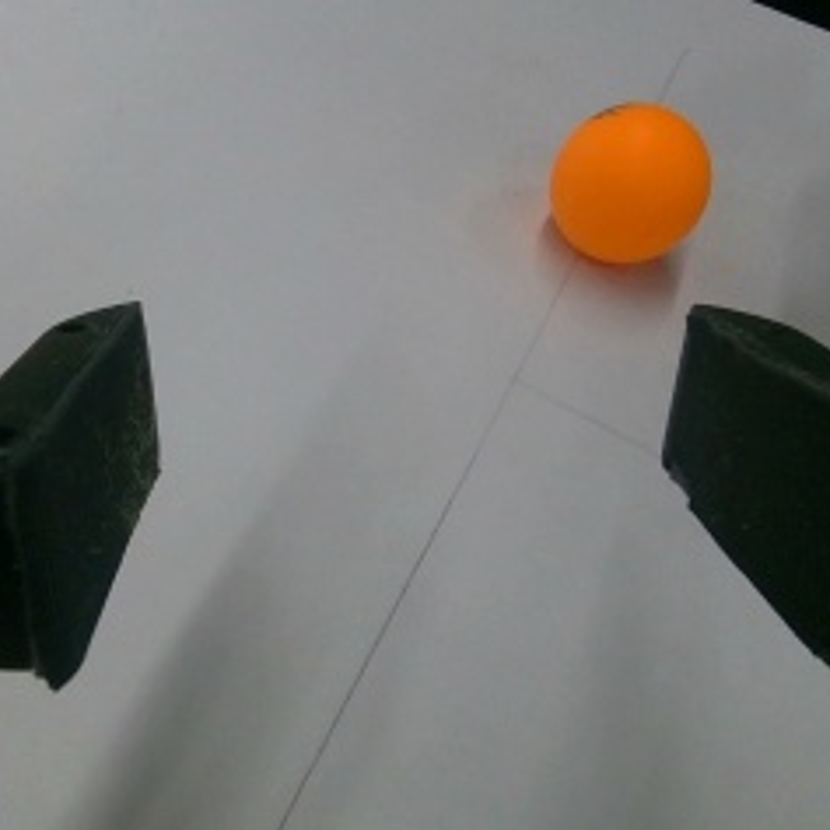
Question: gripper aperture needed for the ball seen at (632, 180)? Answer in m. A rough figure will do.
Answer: approx. 0.04 m

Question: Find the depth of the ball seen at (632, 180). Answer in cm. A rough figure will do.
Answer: approx. 18 cm

